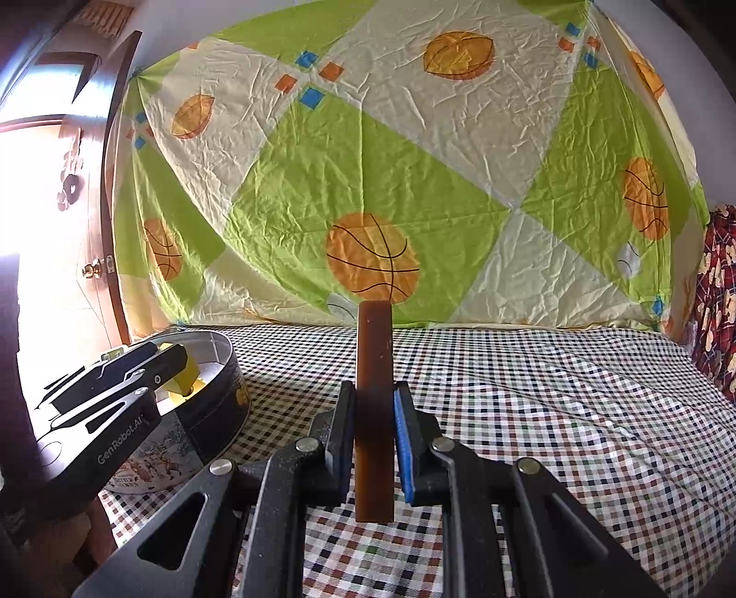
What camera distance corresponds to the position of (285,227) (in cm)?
46.6

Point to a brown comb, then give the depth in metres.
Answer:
[374,405], 0.108 metres

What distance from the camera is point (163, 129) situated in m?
0.429

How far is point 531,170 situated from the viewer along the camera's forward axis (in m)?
0.355

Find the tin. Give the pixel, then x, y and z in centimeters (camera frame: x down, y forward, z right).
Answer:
(221, 391), at (7.0, 23.2, -14.0)

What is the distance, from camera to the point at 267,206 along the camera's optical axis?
45.8cm

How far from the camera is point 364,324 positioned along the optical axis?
0.412 ft

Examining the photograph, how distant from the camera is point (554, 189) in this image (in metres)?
0.355

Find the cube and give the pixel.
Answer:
[186,370]

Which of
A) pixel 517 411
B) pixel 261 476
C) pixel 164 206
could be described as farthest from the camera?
pixel 164 206

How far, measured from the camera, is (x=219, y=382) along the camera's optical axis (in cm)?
23.0

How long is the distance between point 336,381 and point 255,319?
1.006 feet

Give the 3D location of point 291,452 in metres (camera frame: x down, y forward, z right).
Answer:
(0.038, 0.071, -0.022)

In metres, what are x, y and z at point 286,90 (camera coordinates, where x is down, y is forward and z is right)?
(-0.415, 0.378, -0.156)

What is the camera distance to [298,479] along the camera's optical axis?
6.2cm

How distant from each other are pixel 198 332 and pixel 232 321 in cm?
21.3

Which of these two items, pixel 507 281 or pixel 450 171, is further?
pixel 507 281

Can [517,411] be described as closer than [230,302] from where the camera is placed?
Yes

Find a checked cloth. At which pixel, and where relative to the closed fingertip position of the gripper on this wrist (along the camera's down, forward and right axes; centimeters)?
[529,414], offset (6.3, 11.6, 16.1)

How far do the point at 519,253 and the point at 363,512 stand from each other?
435 millimetres
